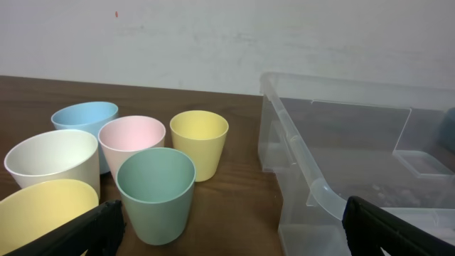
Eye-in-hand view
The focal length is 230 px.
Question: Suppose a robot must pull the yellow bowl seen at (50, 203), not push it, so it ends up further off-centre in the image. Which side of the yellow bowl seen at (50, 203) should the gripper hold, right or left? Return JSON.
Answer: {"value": "left"}

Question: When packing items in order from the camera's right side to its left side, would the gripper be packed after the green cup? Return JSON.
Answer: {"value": "no"}

